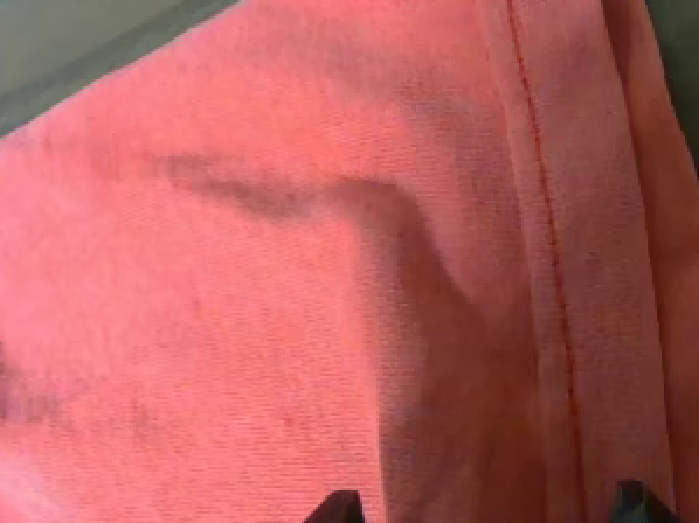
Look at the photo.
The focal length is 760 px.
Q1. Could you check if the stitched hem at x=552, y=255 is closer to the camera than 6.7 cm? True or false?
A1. False

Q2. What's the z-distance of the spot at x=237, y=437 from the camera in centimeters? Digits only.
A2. 13.0

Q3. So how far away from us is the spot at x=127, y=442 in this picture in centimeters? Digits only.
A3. 14.3

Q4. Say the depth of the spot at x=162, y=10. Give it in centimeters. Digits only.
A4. 15.2

